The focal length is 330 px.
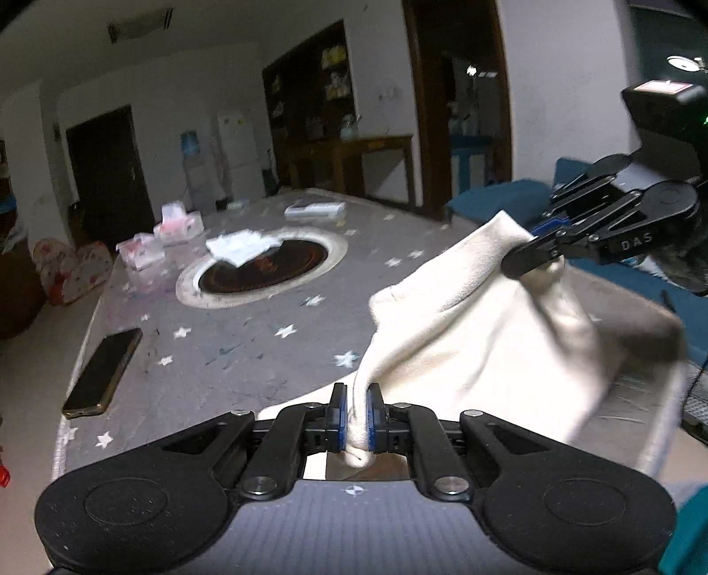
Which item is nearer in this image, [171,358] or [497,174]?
[171,358]

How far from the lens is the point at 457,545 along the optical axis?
4.3 cm

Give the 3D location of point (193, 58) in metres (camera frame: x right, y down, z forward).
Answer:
(-2.361, -3.668, 3.271)

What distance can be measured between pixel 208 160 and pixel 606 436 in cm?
511.1

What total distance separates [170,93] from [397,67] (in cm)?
338.8

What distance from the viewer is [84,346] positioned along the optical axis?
0.394m

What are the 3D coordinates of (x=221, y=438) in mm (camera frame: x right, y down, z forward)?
(-35, 34, 77)

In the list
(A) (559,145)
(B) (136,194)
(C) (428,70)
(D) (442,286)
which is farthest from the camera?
(B) (136,194)

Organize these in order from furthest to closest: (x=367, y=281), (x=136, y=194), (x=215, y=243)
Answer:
(x=136, y=194) → (x=215, y=243) → (x=367, y=281)

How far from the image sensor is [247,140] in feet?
13.111

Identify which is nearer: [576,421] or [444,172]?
[576,421]

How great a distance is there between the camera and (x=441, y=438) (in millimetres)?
84

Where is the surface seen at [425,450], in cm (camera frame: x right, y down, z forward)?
(1.7, 3.5, 7.7)

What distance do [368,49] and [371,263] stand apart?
2.902 meters

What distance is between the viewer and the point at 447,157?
2.516 m

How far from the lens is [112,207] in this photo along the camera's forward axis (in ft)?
11.487

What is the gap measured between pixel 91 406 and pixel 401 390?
1.082 feet

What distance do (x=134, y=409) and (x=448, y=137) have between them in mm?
2867

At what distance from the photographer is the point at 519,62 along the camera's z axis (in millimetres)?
1370

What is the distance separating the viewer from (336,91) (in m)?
3.004

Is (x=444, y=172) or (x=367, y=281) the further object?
(x=444, y=172)

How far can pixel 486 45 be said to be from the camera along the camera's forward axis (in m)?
2.523

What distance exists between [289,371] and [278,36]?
4.872 meters
